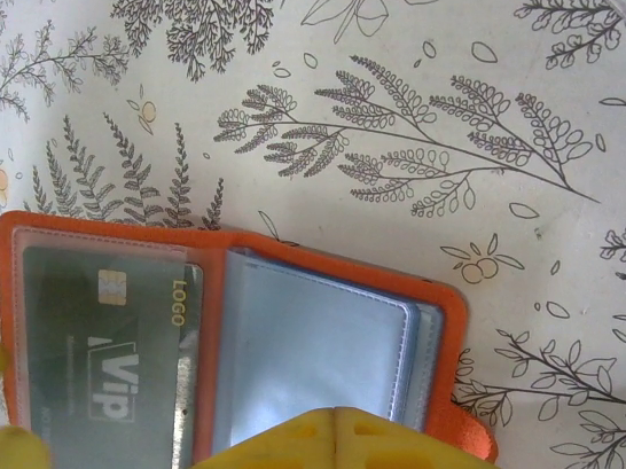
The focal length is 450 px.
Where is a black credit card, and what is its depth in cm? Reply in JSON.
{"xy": [112, 320], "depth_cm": 13.9}
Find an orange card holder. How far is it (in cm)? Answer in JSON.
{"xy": [21, 231], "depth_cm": 13.1}
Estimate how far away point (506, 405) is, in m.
0.109
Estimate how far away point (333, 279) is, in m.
0.121
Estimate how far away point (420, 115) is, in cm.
11.1
